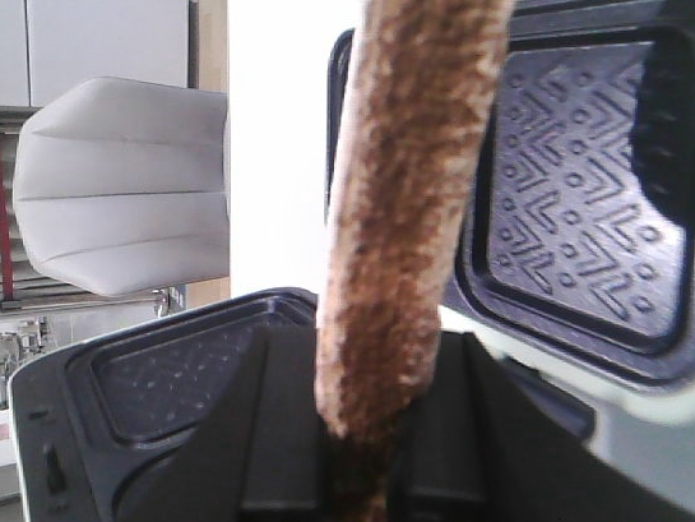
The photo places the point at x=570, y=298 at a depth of 0.242 meters.
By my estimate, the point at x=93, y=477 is 0.227 meters from the camera.
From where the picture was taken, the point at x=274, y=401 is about 0.092 meters away.
